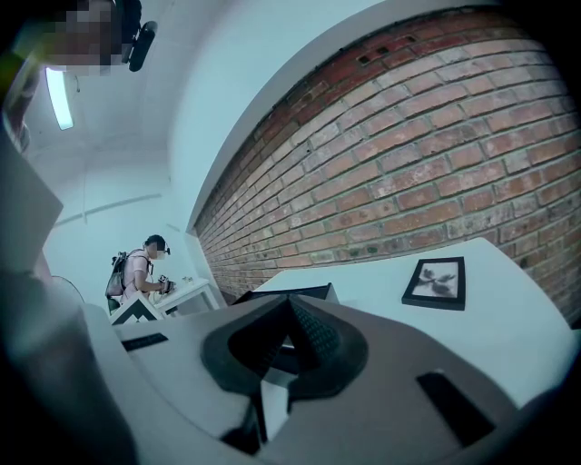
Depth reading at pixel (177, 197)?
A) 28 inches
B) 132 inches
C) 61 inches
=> C
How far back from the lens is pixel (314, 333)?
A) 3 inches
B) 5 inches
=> A
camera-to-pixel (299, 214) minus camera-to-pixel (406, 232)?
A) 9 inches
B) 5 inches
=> A
